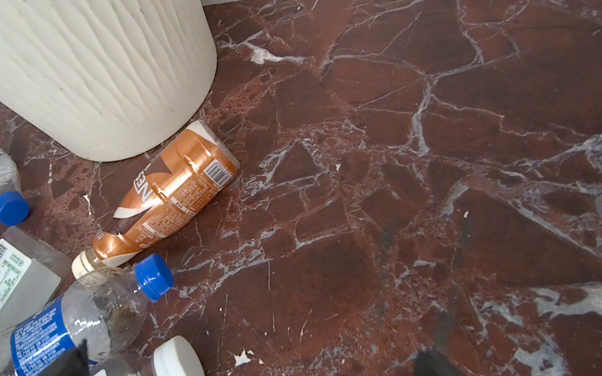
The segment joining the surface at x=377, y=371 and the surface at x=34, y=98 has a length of 33 cm.
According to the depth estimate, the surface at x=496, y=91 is 33 cm from the camera.
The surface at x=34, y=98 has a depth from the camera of 26 cm.
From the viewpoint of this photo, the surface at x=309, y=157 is 33 cm away.
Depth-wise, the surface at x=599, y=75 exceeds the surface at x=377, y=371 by 7 cm.
